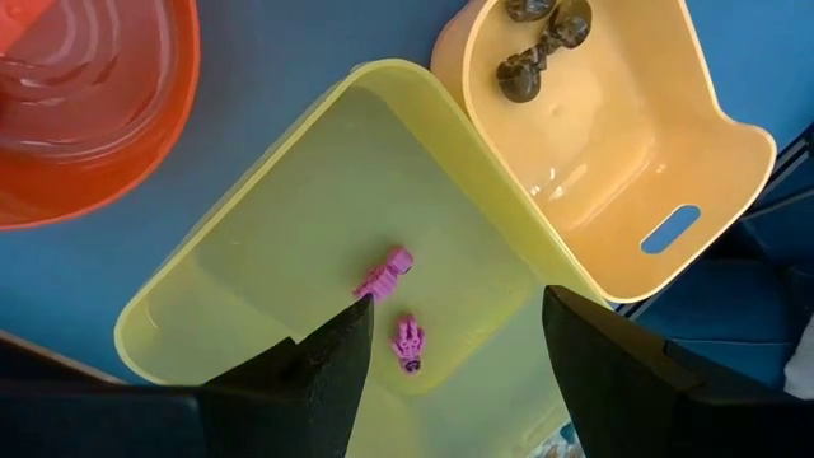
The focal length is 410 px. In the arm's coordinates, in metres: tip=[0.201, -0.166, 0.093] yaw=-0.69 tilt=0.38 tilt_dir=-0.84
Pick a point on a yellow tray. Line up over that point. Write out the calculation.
Yellow tray: pixel (349, 192)
Where the gripper would land: (356, 197)
Gap right in the picture: about -0.003 m
Gap up in the picture: about 0.002 m
Picture right, in the arm's axes = (cos(yaw), sin(yaw)) = (cos(-0.69), sin(-0.69)) = (0.771, -0.637)
Picture up, in the arm's axes = (-sin(yaw), cos(yaw)) = (0.637, 0.771)
Move = gap right * picture right + gap up * picture up = -0.003 * (0.771, -0.637) + 0.002 * (0.637, 0.771) = (-0.001, 0.003) m
New position = tip + move = (0.201, -0.166) + (-0.001, 0.003) = (0.200, -0.163) m
Length of the move = sqrt((-0.001)^2 + 0.003^2) = 0.003 m
Lined up before the move (within 0.02 m)? 0.003 < 0.02, so yes
